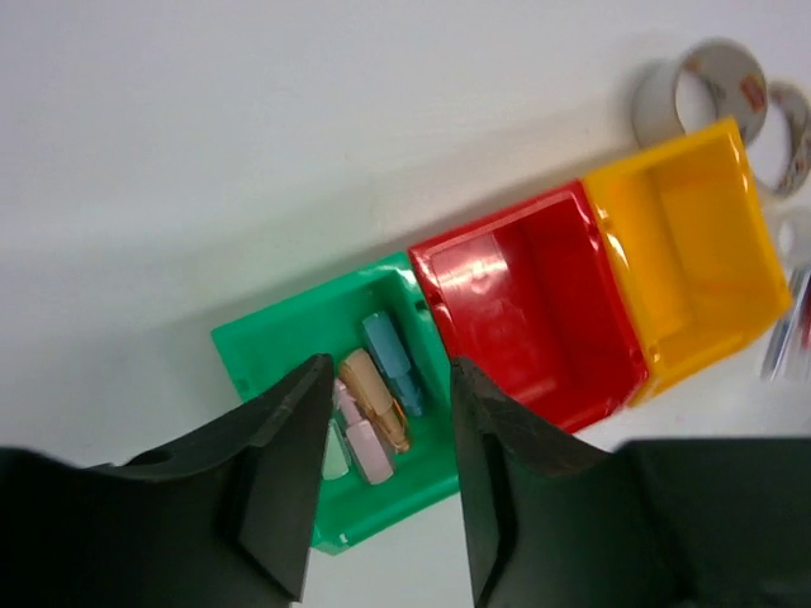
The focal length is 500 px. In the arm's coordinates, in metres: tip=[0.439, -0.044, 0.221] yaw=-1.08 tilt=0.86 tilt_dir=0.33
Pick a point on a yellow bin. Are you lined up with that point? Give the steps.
Yellow bin: pixel (677, 208)
Spot straight below the gripper: (350, 322)
Error right in the image ~ 0.256 m
Error up in the image ~ 0.084 m
Image right, in the arm's axes = (cos(yaw), sin(yaw)) = (cos(-1.08), sin(-1.08)) = (0.471, -0.882)
Image up, in the arm's axes = (-sin(yaw), cos(yaw)) = (0.882, 0.471)
Move = error right * image right + error up * image up = 0.256 * (0.471, -0.882) + 0.084 * (0.882, 0.471) = (0.195, -0.186) m
Target = tip + move = (0.439, -0.044) + (0.195, -0.186) = (0.634, -0.230) m
Length of the move = sqrt(0.195**2 + (-0.186)**2) = 0.269 m
Lined up (within 0.02 m)? 0.269 >= 0.02, so no
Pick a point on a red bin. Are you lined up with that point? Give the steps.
Red bin: pixel (520, 288)
Spot straight below the gripper: (350, 322)
Error right in the image ~ 0.130 m
Error up in the image ~ 0.023 m
Image right, in the arm's axes = (cos(yaw), sin(yaw)) = (cos(-1.08), sin(-1.08)) = (0.471, -0.882)
Image up, in the arm's axes = (-sin(yaw), cos(yaw)) = (0.882, 0.471)
Move = error right * image right + error up * image up = 0.130 * (0.471, -0.882) + 0.023 * (0.882, 0.471) = (0.082, -0.104) m
Target = tip + move = (0.439, -0.044) + (0.082, -0.104) = (0.521, -0.148) m
Length of the move = sqrt(0.082**2 + (-0.104)**2) = 0.132 m
Lined up (within 0.02 m)? 0.132 >= 0.02, so no
